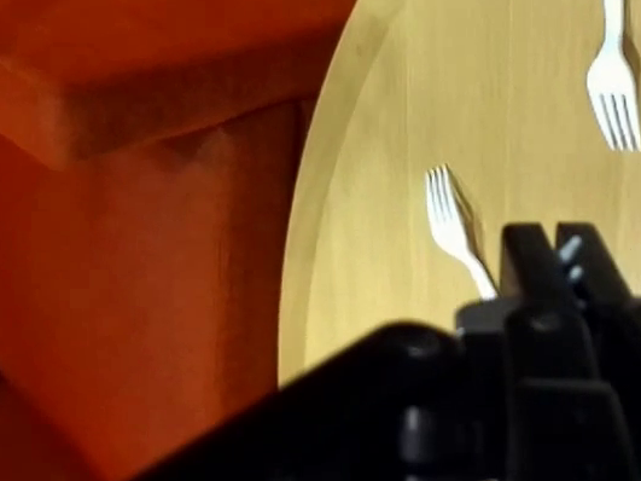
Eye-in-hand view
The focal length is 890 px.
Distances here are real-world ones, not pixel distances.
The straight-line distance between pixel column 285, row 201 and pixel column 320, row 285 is 344 millimeters.
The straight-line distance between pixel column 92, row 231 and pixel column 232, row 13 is 346 millimeters.
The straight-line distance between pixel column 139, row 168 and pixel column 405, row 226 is 480 millimeters.
